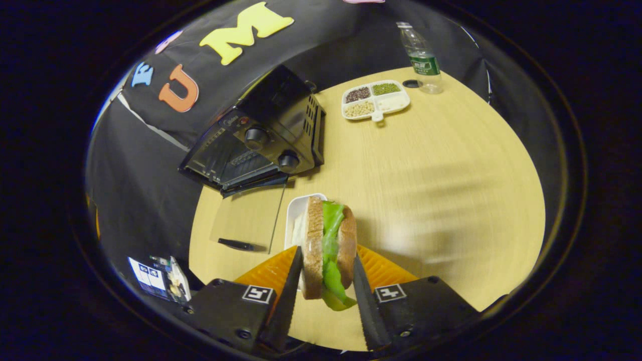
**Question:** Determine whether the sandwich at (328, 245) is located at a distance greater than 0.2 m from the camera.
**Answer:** No

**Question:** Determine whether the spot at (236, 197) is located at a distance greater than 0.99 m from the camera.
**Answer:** No

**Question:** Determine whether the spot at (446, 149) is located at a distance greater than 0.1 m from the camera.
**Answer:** Yes

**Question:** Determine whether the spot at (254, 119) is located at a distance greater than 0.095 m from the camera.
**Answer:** Yes

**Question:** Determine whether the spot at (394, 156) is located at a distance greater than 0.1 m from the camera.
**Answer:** Yes

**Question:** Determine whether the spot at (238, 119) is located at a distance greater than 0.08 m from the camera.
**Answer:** Yes

